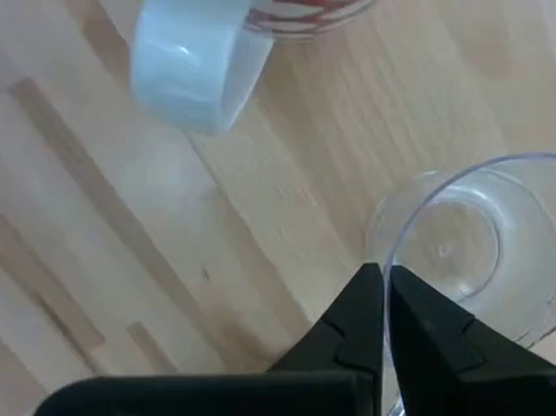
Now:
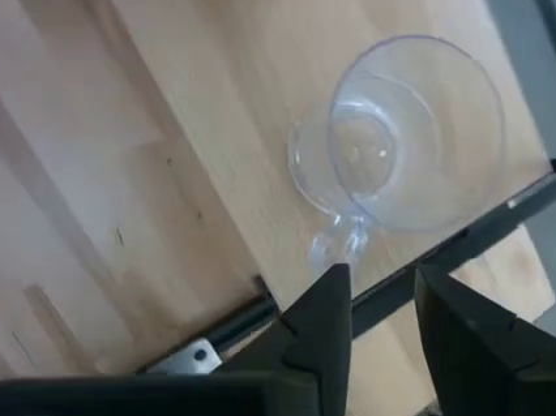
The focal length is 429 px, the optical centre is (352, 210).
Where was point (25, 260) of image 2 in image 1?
[126, 301]
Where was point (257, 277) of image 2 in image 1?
hidden
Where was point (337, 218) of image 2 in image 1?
hidden
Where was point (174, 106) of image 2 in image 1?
[236, 204]
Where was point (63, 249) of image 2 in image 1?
[157, 290]
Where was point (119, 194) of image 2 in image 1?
[203, 234]
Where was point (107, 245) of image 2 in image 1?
[197, 284]
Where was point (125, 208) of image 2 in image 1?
[210, 247]
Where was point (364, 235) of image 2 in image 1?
hidden
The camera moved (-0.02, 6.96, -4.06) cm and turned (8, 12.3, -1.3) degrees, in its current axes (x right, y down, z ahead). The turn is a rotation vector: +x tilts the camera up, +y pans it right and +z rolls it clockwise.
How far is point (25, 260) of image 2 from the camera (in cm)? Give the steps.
In image 1: (126, 301)
Lens distortion: small
With the camera's turn undone = (126, 301) rotated by (-8, -12.3, 1.3) degrees = (-27, 379)
Parallax in y = 379 - 260 = 119 px
Pixels from centre = 379 - 210 = 169 px
Depth = (focal length × move down - pixels from centre × move ahead) / parallax = (429 × 6.96 - 169 × (-4.06)) / 119 = (2985.84 - (-686.14)) / 119 = 3671.98 / 119 = 30.9 cm
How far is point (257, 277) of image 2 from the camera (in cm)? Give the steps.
In image 1: hidden, so can't triangulate
Depth by eye ≈ 36.3 cm
